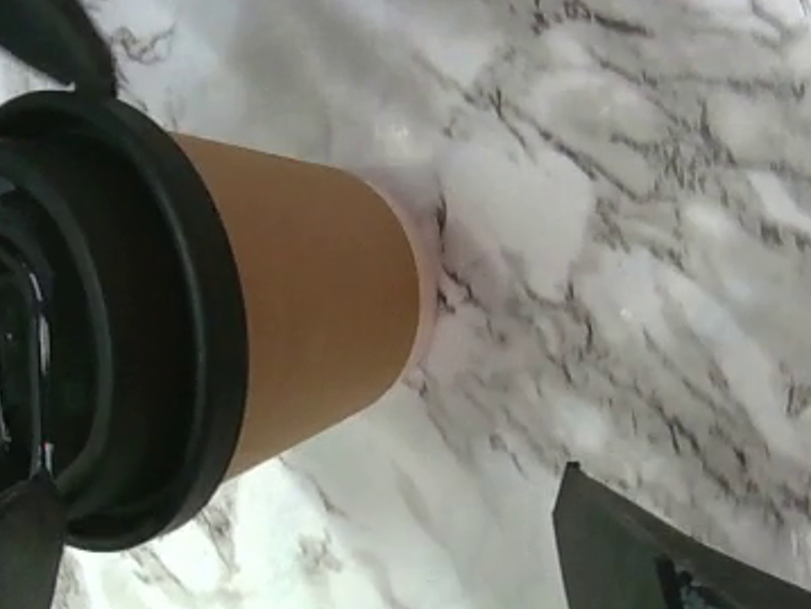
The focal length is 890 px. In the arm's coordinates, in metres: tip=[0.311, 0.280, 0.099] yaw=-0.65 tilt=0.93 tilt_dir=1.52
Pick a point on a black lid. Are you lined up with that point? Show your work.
Black lid: pixel (73, 318)
Where the gripper would land if lowered straight down: (531, 423)
Error right in the picture: about -0.033 m
Error up in the picture: about 0.032 m
Picture right, in the arm's axes = (cos(yaw), sin(yaw)) = (cos(-0.65), sin(-0.65)) = (0.796, -0.605)
Picture up, in the arm's axes = (-sin(yaw), cos(yaw)) = (0.605, 0.796)
Move = error right * picture right + error up * picture up = -0.033 * (0.796, -0.605) + 0.032 * (0.605, 0.796) = (-0.007, 0.045) m
Goal = tip + move = (0.311, 0.280) + (-0.007, 0.045) = (0.304, 0.325) m
Distance to move = sqrt((-0.007)^2 + 0.045^2) = 0.046 m
Lined up (within 0.02 m)? 0.046 >= 0.02, so no
